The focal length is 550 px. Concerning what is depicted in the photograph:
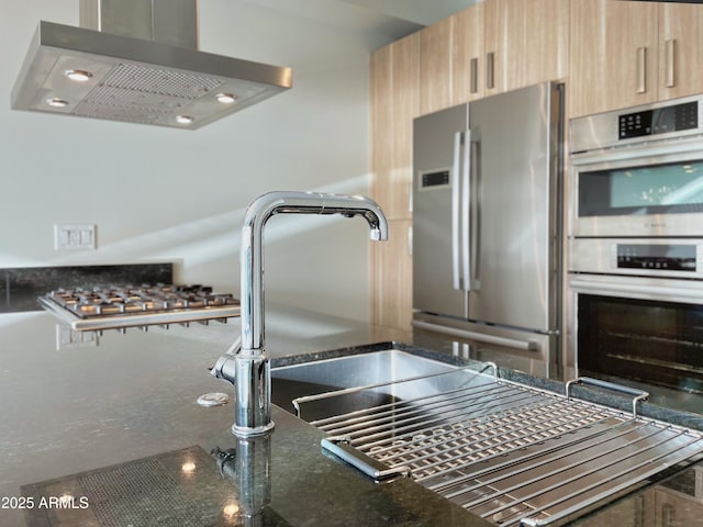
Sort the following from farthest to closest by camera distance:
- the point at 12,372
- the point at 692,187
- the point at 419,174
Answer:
the point at 419,174, the point at 692,187, the point at 12,372

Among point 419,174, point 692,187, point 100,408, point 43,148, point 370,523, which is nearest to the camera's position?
point 370,523

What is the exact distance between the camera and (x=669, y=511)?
1.77 feet

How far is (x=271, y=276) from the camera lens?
3.08 metres

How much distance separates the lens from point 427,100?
295cm

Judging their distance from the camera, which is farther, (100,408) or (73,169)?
(73,169)

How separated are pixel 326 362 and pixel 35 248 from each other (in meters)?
1.78

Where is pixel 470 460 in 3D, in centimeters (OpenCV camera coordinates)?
(15, 25, 71)

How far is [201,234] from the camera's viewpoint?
2.83m

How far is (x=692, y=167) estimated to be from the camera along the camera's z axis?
6.11 ft

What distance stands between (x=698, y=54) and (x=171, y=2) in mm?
1728

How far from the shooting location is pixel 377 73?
3375 mm

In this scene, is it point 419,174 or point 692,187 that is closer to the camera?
point 692,187

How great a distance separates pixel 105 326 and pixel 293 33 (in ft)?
7.04

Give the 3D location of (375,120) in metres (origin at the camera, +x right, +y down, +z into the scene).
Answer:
(0.15, -0.89, 3.41)

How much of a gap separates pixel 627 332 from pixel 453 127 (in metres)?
1.26

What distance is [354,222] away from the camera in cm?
341

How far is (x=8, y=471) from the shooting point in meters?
0.57

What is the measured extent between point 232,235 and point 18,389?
2079 millimetres

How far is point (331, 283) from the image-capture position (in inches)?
131

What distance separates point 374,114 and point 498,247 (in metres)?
1.36

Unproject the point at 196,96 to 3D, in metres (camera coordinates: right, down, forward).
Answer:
(-0.53, -0.57, 1.85)

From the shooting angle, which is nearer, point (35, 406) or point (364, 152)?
point (35, 406)
